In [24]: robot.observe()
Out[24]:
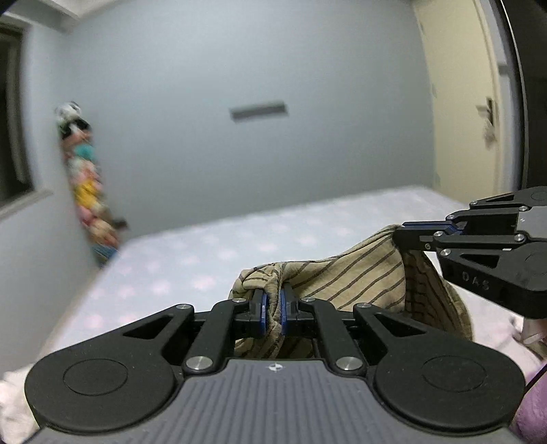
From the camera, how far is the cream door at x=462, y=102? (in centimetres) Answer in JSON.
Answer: {"answer_cm": 151}
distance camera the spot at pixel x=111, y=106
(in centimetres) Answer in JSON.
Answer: {"answer_cm": 158}
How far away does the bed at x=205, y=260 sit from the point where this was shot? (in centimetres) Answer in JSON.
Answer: {"answer_cm": 85}
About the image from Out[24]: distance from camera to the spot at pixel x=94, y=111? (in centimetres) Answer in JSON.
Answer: {"answer_cm": 158}
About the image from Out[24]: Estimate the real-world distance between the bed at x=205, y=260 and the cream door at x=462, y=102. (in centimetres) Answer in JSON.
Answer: {"answer_cm": 221}
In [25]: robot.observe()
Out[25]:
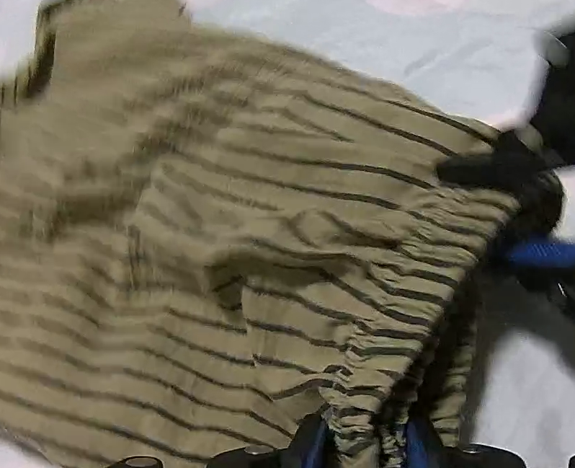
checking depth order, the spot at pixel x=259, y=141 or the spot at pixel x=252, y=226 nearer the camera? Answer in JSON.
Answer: {"answer": "spot at pixel x=252, y=226"}
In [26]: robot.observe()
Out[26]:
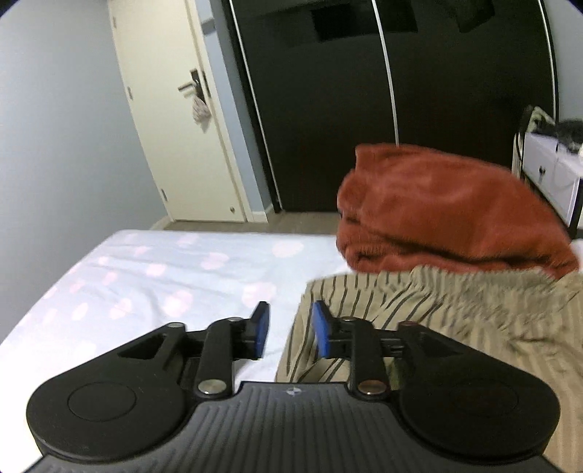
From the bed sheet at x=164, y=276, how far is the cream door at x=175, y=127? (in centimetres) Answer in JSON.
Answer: {"answer_cm": 121}
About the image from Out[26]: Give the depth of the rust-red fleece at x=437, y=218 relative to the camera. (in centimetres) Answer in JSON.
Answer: {"answer_cm": 24}
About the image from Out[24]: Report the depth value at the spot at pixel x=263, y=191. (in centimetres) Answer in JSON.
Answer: {"answer_cm": 187}
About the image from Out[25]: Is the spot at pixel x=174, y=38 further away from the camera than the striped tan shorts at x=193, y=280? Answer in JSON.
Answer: {"answer": true}
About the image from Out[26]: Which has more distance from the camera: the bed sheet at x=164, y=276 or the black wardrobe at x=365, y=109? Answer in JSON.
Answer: {"answer": "black wardrobe"}
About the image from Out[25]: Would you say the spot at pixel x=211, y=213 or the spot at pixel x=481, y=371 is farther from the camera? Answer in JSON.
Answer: {"answer": "spot at pixel x=211, y=213"}
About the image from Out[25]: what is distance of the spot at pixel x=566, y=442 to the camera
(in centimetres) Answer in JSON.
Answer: {"answer_cm": 15}
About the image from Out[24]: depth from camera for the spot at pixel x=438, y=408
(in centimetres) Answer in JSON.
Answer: {"answer_cm": 4}
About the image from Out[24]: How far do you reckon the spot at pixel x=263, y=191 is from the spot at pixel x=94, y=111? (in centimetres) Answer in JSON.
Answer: {"answer_cm": 169}
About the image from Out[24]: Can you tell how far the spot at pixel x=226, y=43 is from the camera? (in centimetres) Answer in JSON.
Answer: {"answer_cm": 148}
